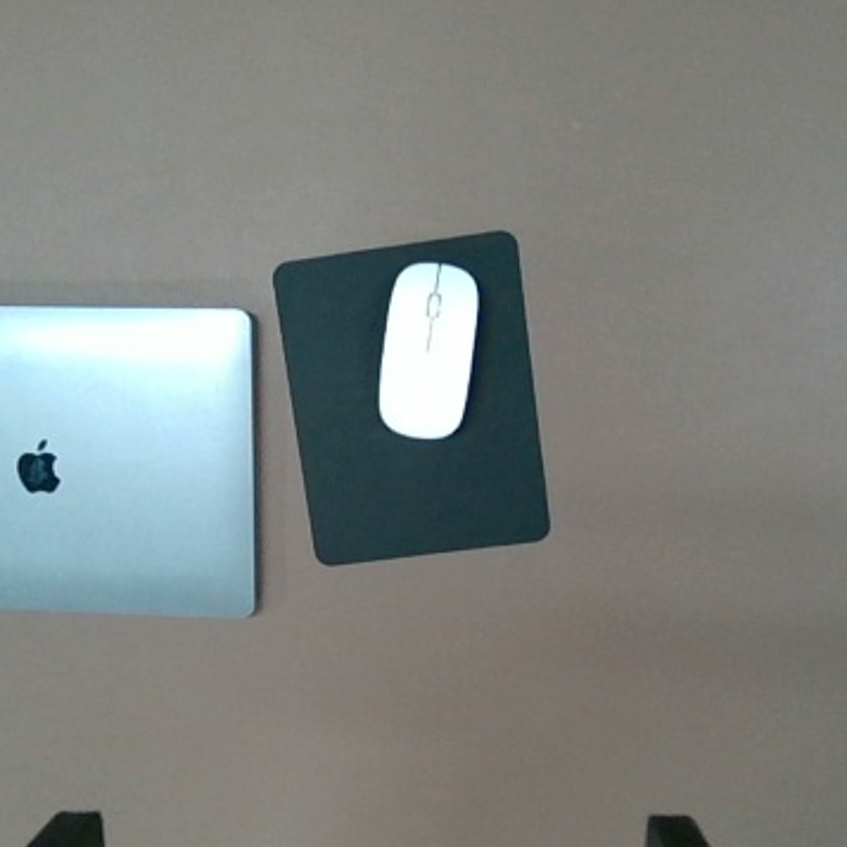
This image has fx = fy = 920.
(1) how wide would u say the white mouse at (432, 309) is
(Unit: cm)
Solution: 5.9 cm.
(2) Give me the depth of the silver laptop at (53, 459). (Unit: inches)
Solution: 24.9 in.
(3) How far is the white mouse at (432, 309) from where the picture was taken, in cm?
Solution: 59.2 cm.
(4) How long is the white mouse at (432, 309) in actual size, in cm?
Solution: 11.3 cm.
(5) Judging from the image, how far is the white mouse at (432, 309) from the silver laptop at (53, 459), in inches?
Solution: 11.1 in.
